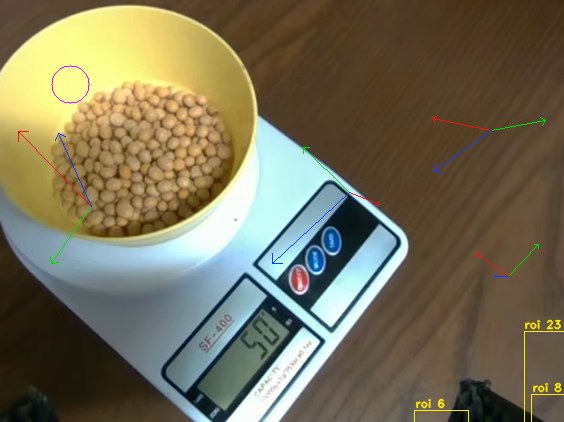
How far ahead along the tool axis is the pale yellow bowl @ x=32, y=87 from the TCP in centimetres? It's 16 centimetres.
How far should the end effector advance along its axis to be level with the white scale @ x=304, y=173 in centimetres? Close to 19 centimetres.
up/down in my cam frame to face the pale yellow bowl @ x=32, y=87 Move the hand up.
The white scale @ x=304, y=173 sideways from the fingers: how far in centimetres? 3 centimetres to the right, approximately.
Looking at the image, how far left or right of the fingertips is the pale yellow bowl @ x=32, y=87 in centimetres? It's 11 centimetres to the left.
